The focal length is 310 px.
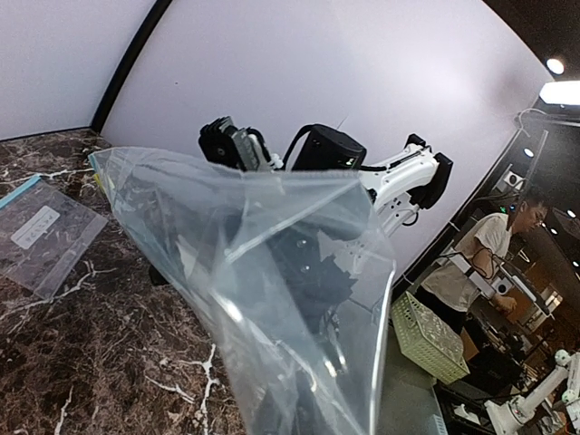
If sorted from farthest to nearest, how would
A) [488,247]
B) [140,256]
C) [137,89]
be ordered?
[137,89] > [488,247] > [140,256]

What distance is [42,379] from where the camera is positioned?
0.233 meters

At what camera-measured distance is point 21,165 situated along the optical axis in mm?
446

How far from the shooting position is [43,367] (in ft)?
0.803

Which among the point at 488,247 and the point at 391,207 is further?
the point at 488,247

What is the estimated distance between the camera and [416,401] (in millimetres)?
616

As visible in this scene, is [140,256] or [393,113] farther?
[393,113]

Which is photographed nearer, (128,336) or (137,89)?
(128,336)

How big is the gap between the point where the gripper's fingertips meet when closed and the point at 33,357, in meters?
0.332

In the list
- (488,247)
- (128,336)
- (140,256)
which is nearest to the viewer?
(128,336)

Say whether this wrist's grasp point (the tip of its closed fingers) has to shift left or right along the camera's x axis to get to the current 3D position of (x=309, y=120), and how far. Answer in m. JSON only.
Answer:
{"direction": "right", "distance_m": 0.066}

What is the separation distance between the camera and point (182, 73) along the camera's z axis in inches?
29.45

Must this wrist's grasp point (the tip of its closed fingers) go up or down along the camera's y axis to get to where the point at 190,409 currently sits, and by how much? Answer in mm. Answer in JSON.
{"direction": "down", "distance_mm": 184}

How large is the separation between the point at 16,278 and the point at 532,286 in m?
0.925

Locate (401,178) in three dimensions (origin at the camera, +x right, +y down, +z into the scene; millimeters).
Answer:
(175, -60, 434)

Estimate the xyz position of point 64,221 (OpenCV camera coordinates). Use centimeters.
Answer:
(-36.5, 0.4, 43.5)

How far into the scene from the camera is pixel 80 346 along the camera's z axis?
29.9 centimetres

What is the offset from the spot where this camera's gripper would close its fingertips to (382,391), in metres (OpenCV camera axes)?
(0.218, 0.324, 0.492)

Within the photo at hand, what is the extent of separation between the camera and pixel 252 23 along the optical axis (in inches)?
27.08

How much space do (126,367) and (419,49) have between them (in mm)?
884

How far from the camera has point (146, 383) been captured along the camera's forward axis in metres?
0.087

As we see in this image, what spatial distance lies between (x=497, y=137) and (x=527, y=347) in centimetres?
441.5

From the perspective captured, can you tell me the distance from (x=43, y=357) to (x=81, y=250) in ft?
0.658

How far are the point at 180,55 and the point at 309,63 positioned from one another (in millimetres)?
347

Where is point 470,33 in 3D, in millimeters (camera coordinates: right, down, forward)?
(501, -490, 618)

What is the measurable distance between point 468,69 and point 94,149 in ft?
3.221

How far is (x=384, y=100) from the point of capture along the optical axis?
71.1 cm
